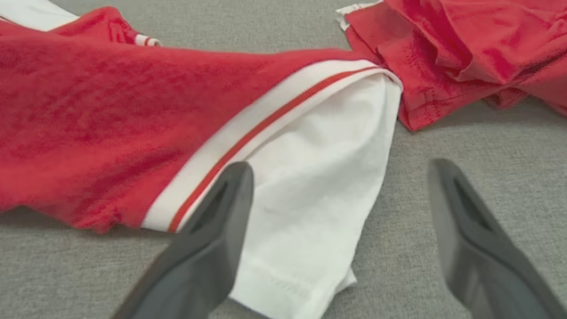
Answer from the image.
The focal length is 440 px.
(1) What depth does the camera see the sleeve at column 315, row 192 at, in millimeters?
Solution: 193 millimeters.
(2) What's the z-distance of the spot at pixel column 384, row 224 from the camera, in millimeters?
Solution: 208 millimeters.
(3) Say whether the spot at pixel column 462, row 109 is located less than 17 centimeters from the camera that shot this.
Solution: No.
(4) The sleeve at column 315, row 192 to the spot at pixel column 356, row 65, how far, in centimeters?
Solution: 6 centimeters.
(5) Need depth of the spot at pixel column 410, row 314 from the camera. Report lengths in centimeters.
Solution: 18 centimeters.
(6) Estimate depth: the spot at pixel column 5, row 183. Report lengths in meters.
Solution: 0.21 meters.
